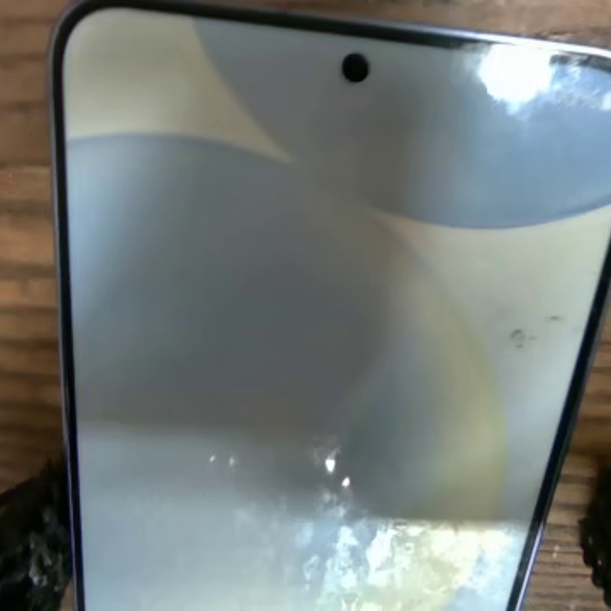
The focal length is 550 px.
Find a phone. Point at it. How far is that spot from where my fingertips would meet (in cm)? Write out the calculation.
Where the fingertips would meet: at (337, 501), depth ≈ 9.5 cm
Phone: at (347, 185), depth ≈ 7.4 cm
Forward = object depth - fingertip depth = 7.4 - 9.5 = -2.1 cm
Right of the fingertips ≈ 0.2 cm
Down from the fingertips ≈ -5.0 cm
Total distance = sqrt(forward^2 + right^2 + down^2) = sqrt((-2.1)^2 + 0.2^2 + (-5.0)^2) = 5.4 cm
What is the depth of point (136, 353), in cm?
8.2
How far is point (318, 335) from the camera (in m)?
0.08
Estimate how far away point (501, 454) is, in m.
0.09
